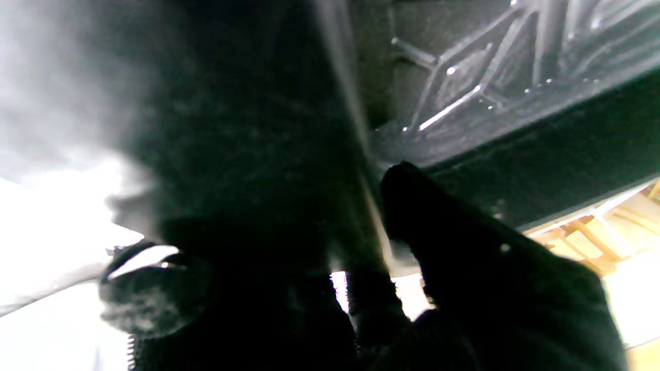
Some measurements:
How far away does point 19,271 sit from the point where this was shot in inches? Just the number.
5.2

What is the distance between the camera and point 646,320 in inches? Just the number.
21.8

does point 643,293 sit further than 10 inches away from the lens
True or false?
True.

Work out how far point 19,271 is from point 646,320. In inches, please. Just the number.
36.8

